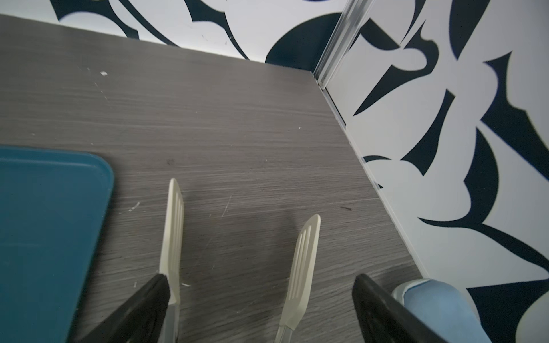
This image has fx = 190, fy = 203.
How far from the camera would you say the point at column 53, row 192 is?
17.5 cm
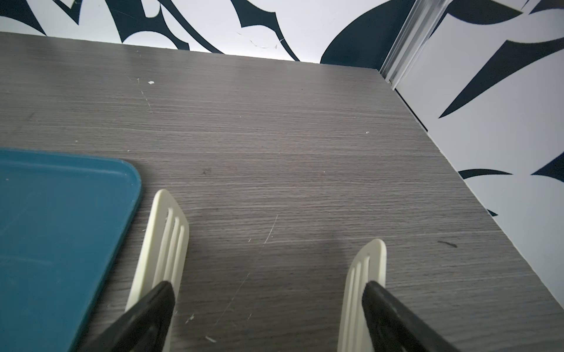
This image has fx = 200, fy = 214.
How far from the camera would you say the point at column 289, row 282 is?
14.8 cm
